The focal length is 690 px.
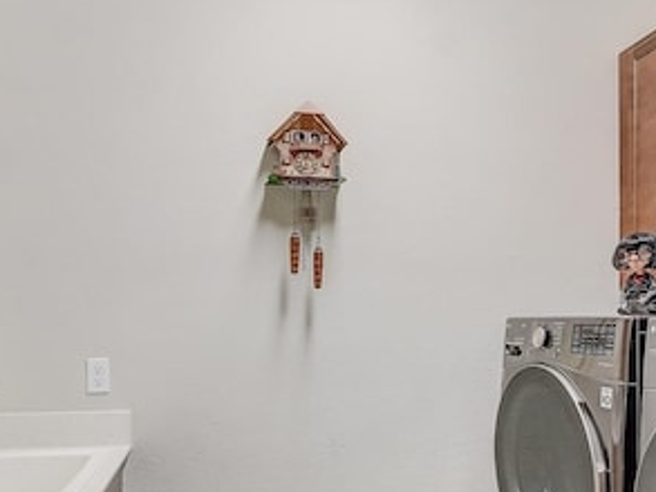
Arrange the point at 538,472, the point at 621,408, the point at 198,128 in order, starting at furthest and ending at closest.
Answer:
1. the point at 198,128
2. the point at 538,472
3. the point at 621,408

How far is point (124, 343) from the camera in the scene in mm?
2239

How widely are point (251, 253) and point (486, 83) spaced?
1.06 meters

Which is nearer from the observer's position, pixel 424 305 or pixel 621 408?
pixel 621 408

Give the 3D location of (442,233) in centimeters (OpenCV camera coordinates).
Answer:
(41, -4, 247)

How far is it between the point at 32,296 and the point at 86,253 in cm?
21

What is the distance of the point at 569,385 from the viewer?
5.93 ft

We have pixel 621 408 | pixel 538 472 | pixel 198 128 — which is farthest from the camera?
pixel 198 128

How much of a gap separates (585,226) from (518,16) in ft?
2.67

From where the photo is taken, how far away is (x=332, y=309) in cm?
237

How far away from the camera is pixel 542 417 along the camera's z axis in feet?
6.44

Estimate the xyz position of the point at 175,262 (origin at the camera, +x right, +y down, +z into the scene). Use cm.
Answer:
(-50, 6, 229)

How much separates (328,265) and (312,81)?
0.63 m

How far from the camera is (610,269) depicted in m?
2.56

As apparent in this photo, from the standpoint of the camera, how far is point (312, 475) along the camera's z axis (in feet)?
7.58

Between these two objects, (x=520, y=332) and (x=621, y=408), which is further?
(x=520, y=332)

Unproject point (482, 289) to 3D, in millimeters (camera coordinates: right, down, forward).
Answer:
(561, 163, 2484)

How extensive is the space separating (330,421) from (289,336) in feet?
1.07

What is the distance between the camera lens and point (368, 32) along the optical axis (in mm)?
2483

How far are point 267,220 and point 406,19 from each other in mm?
877

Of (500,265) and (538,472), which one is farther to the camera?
(500,265)

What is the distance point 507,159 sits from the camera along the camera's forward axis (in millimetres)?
2548

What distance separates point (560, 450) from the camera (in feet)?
6.14
